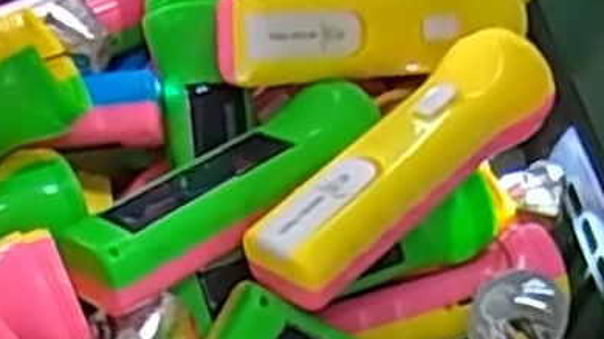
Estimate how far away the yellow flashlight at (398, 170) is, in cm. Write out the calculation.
Edge pixels: (268, 288), (537, 48)
Actual span ~ 15.3 cm
Span in pixels = sqrt((537 - 268)**2 + (288 - 48)**2) = 361 px
Focal length ~ 1110 px
Depth = focal length * actual span / span in pixels = 1110 * 15.3 / 361 = 47.0 cm
